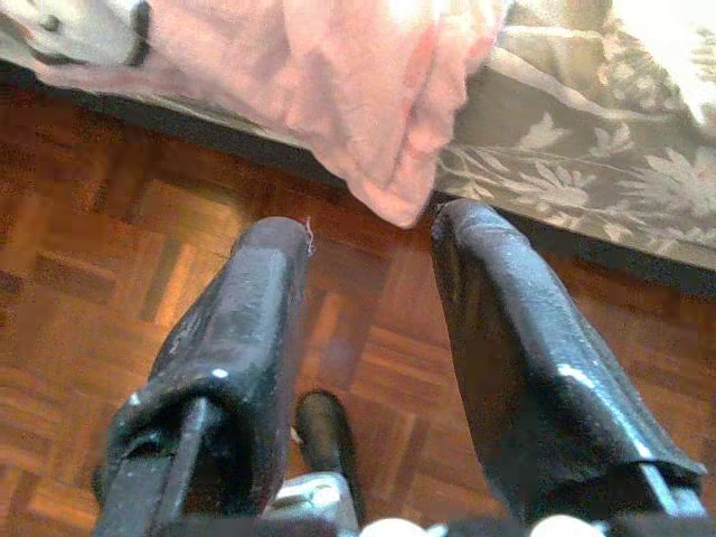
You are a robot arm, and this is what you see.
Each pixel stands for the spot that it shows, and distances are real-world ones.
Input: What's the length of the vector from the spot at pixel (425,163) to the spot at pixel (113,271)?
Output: Approximately 541 mm.
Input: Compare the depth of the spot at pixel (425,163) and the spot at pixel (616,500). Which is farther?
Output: The spot at pixel (425,163).
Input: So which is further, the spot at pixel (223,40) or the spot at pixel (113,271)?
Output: The spot at pixel (113,271).
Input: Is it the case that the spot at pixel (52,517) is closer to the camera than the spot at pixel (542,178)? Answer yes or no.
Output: No.
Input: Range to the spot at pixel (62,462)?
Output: Approximately 657 mm.
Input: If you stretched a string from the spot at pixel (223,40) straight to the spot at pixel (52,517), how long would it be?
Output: Approximately 712 mm.
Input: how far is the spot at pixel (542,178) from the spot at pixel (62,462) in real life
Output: Approximately 749 mm.
